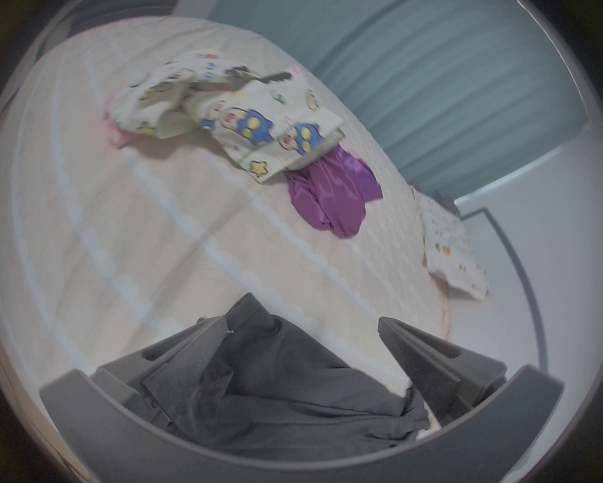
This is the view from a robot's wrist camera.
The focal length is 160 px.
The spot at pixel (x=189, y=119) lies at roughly 136 mm from the camera.
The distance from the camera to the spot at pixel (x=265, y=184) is 207 mm.
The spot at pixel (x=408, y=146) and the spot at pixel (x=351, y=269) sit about 1374 mm from each other.
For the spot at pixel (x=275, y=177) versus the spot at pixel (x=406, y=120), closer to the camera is the spot at pixel (x=275, y=177).
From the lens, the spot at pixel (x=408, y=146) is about 1042 mm away.
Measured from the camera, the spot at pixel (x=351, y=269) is 253 mm away.
